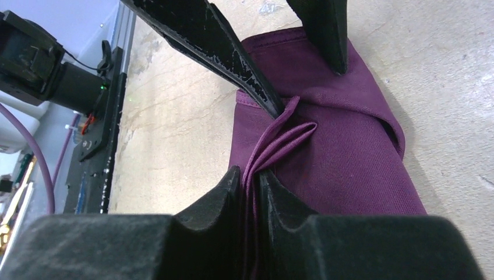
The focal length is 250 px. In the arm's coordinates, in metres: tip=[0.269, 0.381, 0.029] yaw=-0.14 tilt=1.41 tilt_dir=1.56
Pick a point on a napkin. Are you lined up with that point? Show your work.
Napkin: pixel (349, 169)
Spot straight below the gripper: (265, 177)
Gap right in the picture ≈ 0.056 m
Gap up in the picture ≈ -0.010 m (measured parallel to the ground, though from here the point appears above the landing spot)
Picture right, in the arm's axes = (cos(yaw), sin(yaw)) = (cos(-0.14), sin(-0.14)) = (0.990, -0.140)
Picture up, in the arm's axes = (-sin(yaw), cos(yaw)) = (0.140, 0.990)
Move = gap right × picture right + gap up × picture up = 0.056 × (0.990, -0.140) + (-0.010) × (0.140, 0.990) = (0.054, -0.018) m
Goal = tip + move = (0.269, 0.381) + (0.054, -0.018) = (0.323, 0.363) m
Length of the move = √(0.054² + (-0.018)²) = 0.057 m
Lined up (within 0.02 m)? 0.057 ≥ 0.02, so no
